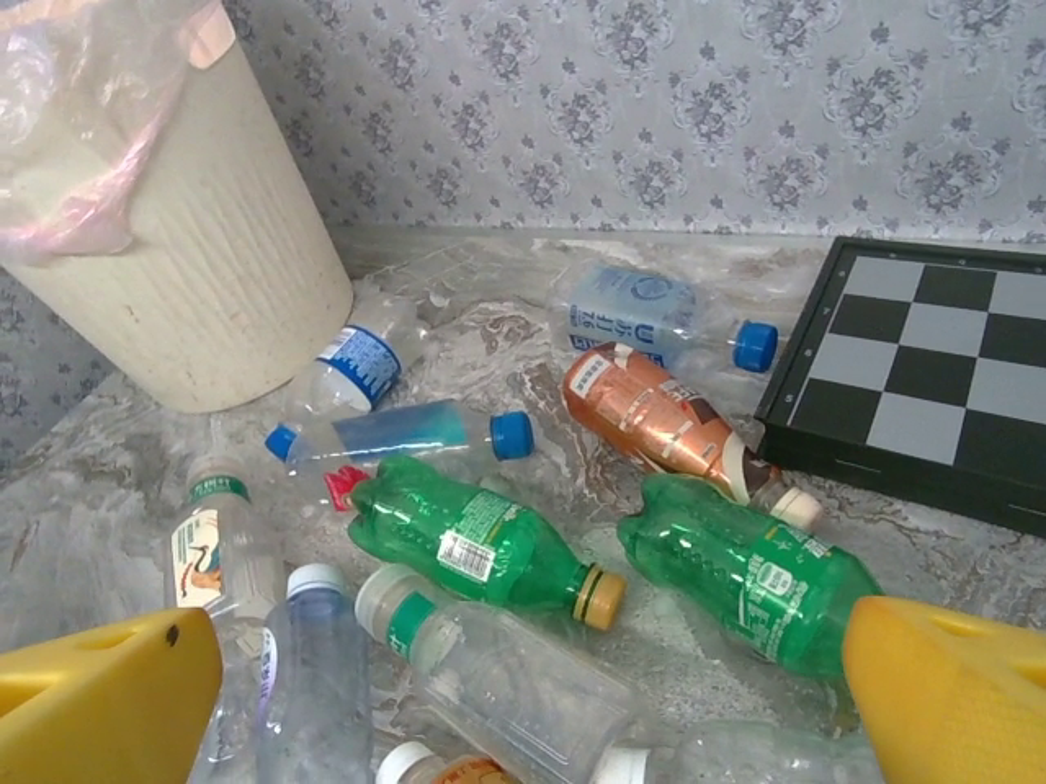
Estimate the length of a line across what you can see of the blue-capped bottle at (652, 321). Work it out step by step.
Physical size ≈ 16.1 cm
Endpoints: (547, 304), (776, 342)
Size in pixels = √((776 - 547)² + (342 - 304)²) = 232 px
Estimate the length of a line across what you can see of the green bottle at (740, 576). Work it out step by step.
Physical size ≈ 5.4 cm
Endpoints: (719, 621), (769, 518)
Size in pixels = √((769 - 719)² + (621 - 518)²) = 114 px
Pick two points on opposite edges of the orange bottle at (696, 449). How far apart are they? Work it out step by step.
Physical size ≈ 16.3 cm
Endpoints: (575, 363), (810, 529)
Size in pixels = √((810 - 575)² + (529 - 363)²) = 288 px
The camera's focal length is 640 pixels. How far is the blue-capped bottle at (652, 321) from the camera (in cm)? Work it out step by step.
Distance from the camera = focal length × physical size / size in pixels = 640 × 16.1 / 232 = 44.4 cm
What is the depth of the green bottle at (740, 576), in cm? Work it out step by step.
Distance from the camera = focal length × physical size / size in pixels = 640 × 5.4 / 114 = 30.3 cm
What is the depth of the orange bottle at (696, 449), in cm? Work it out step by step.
Distance from the camera = focal length × physical size / size in pixels = 640 × 16.3 / 288 = 36.2 cm
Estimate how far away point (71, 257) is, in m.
0.439
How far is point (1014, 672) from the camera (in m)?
0.068
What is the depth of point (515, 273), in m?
0.601
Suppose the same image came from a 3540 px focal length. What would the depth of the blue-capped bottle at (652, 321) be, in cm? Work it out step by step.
Distance from the camera = focal length × physical size / size in pixels = 3540 × 16.1 / 232 = 245.7 cm
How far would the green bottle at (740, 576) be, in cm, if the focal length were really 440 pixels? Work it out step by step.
Distance from the camera = focal length × physical size / size in pixels = 440 × 5.4 / 114 = 20.8 cm
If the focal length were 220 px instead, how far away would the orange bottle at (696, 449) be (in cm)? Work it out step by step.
Distance from the camera = focal length × physical size / size in pixels = 220 × 16.3 / 288 = 12.5 cm
